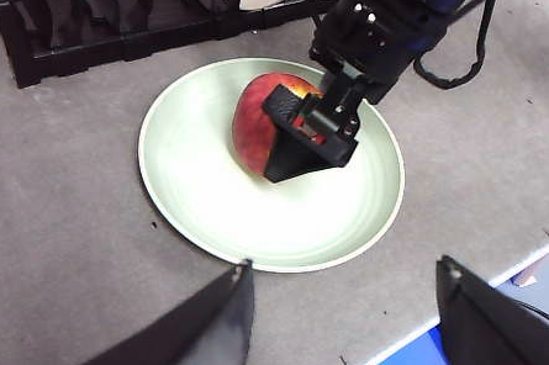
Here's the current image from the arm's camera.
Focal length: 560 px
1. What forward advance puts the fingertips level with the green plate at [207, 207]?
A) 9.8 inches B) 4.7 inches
A
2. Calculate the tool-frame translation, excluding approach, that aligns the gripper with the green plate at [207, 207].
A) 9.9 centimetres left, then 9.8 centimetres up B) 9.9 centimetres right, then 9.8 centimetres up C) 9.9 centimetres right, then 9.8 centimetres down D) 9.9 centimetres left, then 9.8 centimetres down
D
